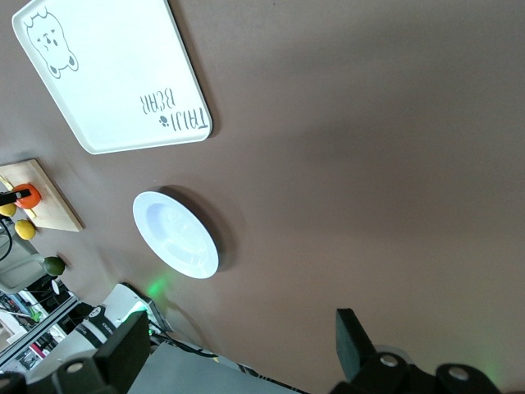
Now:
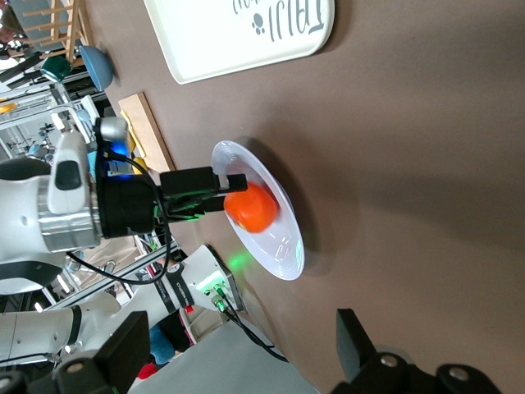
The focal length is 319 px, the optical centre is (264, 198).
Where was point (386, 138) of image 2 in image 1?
[249, 177]
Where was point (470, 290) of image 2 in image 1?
[304, 243]
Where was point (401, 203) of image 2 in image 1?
[264, 208]
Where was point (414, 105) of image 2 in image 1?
[258, 162]
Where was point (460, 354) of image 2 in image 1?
[311, 279]
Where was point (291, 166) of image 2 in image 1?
[197, 200]
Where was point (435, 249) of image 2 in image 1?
[285, 227]
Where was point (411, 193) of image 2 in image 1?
[267, 202]
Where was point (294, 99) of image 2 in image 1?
[194, 161]
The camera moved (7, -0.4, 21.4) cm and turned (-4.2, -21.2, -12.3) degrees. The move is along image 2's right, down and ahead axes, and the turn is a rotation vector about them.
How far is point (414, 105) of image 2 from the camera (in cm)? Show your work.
In image 1: (258, 162)
Lens distortion: small
With the camera's turn undone = (258, 162) rotated by (4.2, 21.2, 12.3) degrees = (392, 148)
Disparity in y = 148 - 105 = 43 px
Pixels from centre = 148 - 198 = -50 px
Depth = (focal length * move down - pixels from centre * move ahead) / disparity = (319 * (-0.4) - (-50) * 21.4) / 43 = (-127.6 - (-1070)) / 43 = 942.4 / 43 = 21.9 cm
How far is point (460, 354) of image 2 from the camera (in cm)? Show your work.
In image 1: (311, 279)
Lens distortion: small
With the camera's turn undone = (311, 279) rotated by (4.2, 21.2, 12.3) degrees = (423, 285)
Disparity in y = 285 - 354 = -69 px
Pixels from centre = 285 - 198 = 87 px
Depth = (focal length * move down - pixels from centre * move ahead) / disparity = (319 * (-0.4) - 87 * 21.4) / (-69) = (-127.6 - 1861.8) / (-69) = -1989.4 / (-69) = 28.8 cm
